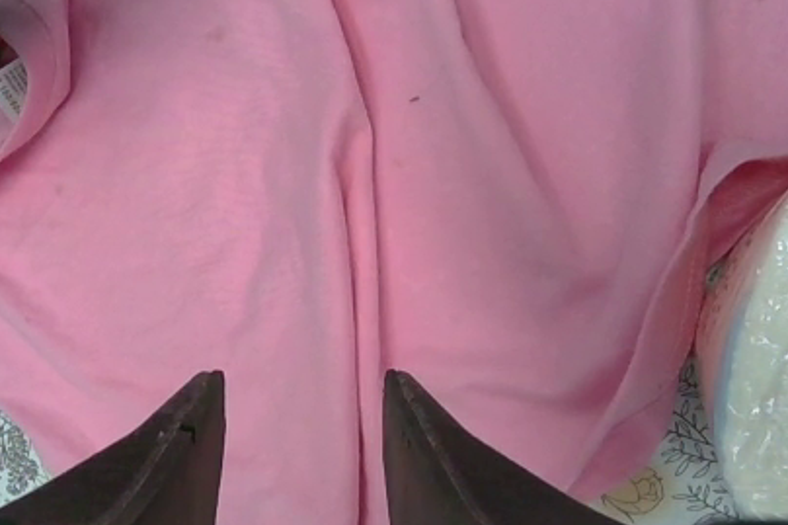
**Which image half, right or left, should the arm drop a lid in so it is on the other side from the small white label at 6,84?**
right

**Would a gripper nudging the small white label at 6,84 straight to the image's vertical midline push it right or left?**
right

